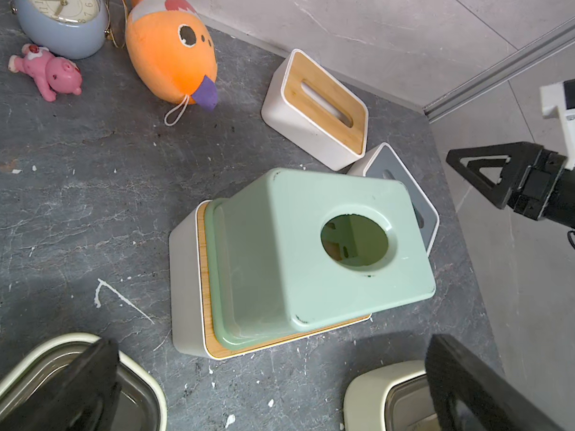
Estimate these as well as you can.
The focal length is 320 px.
### If I exchange the positions of the pink toy and the orange fish, which way does the orange fish travel in this photo, right or left?
left

### Were the pink toy swapped with the orange fish, would the pink toy move toward the left side of the frame?
no

